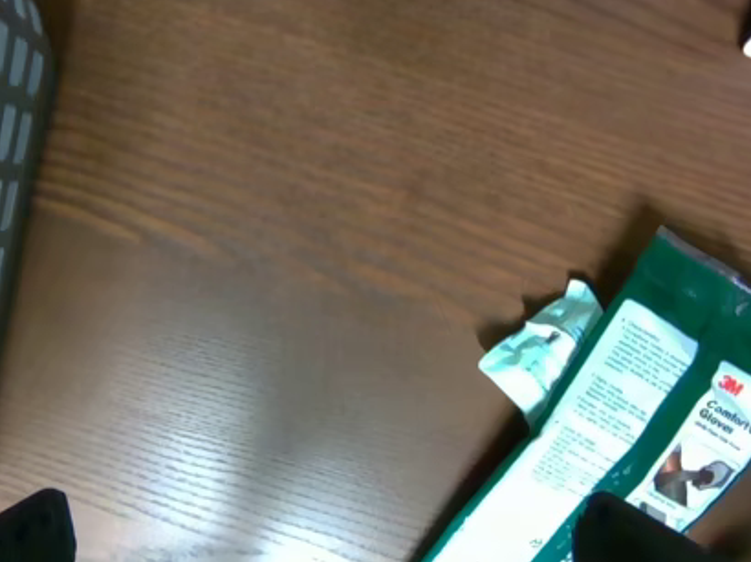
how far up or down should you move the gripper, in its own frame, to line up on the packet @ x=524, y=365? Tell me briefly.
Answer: Go 11.4 centimetres down.
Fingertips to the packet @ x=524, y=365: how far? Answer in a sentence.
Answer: The gap between the jaw tips and the packet @ x=524, y=365 is about 29.3 centimetres.
